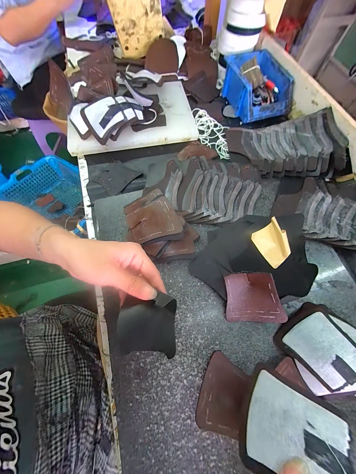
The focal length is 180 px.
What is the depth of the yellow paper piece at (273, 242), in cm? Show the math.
Endpoints: (256, 231), (282, 264)
Actual span ≈ 6.4 cm
Apparent span = √((282 - 256)² + (264 - 231)²) = 42 px
Depth = focal length × actual span / apparent span = 180 × 6.4 / 42 = 27.4 cm
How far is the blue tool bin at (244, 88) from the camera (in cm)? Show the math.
Endpoints: (257, 50), (257, 121)
Actual span ≈ 18.1 cm
Apparent span = 121 - 50 = 71 px
Depth = focal length × actual span / apparent span = 180 × 18.1 / 71 = 45.9 cm
